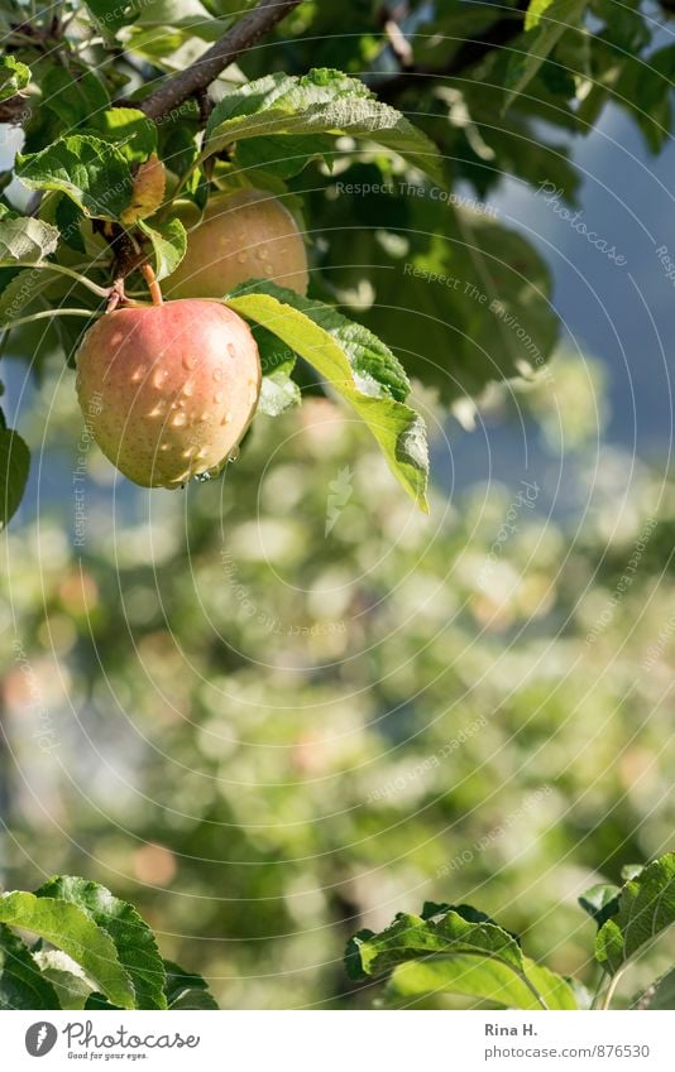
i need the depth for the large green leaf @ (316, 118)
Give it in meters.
Looks like 0.681 meters.

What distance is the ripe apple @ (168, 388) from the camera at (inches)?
Somewhere near 26.4 inches.

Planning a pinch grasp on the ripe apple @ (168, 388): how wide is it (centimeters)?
Approximately 7.3 centimeters.

